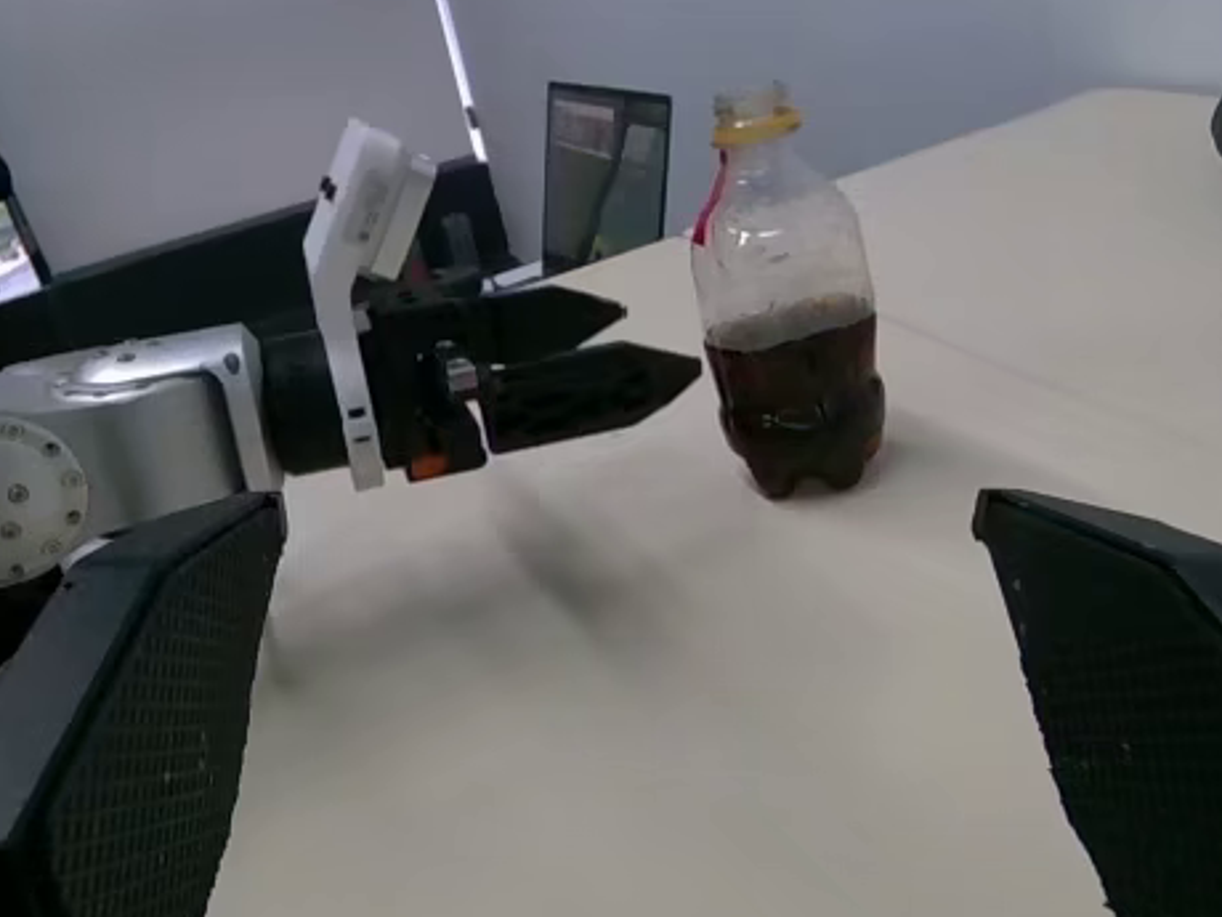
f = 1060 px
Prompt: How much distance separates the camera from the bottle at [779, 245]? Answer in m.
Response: The bottle at [779, 245] lies at roughly 0.37 m from the camera.

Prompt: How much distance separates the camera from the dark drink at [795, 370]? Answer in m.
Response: The dark drink at [795, 370] lies at roughly 0.38 m from the camera.

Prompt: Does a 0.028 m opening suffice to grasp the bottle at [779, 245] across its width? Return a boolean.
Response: False

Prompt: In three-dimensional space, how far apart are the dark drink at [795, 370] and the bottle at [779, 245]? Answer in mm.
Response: The distance of the dark drink at [795, 370] from the bottle at [779, 245] is about 45 mm.

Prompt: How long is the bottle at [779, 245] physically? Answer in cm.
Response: At its longest, the bottle at [779, 245] measures roughly 14 cm.

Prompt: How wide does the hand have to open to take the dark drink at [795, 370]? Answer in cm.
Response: To fit around the dark drink at [795, 370], the fingers should spread 6 cm.

